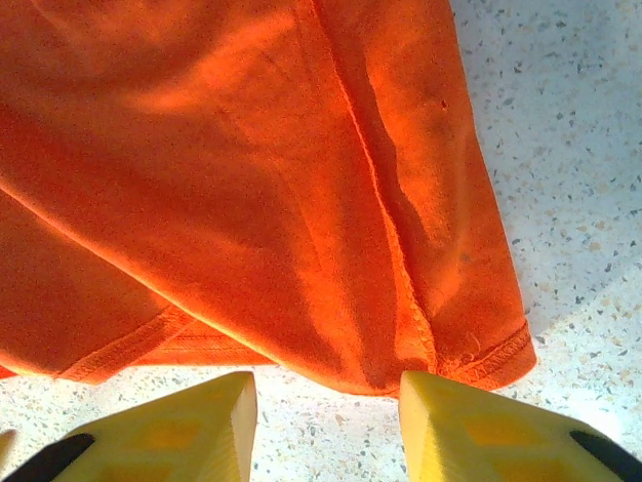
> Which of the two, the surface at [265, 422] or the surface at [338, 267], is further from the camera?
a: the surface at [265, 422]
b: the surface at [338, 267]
a: the surface at [265, 422]
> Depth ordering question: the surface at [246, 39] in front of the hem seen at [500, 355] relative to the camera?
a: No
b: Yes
a: No
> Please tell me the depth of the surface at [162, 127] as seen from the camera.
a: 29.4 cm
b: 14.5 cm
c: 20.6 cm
c: 20.6 cm
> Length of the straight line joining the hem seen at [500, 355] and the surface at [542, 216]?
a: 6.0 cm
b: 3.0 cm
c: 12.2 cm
a: 6.0 cm
